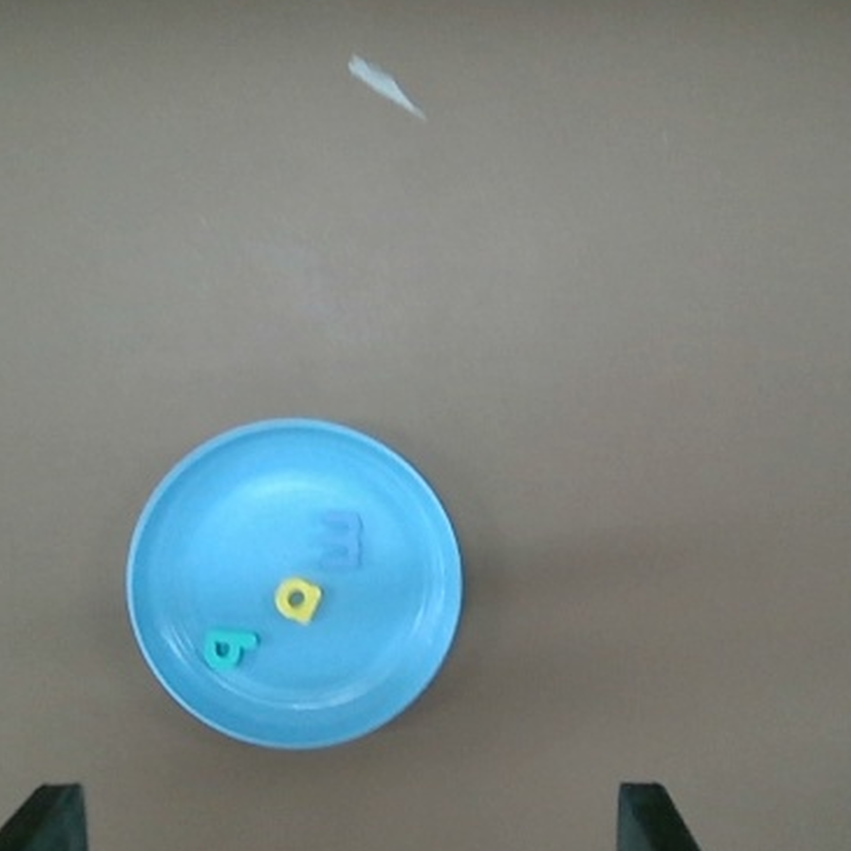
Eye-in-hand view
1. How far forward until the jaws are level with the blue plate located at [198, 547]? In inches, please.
15.0 in
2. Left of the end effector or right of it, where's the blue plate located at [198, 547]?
Left
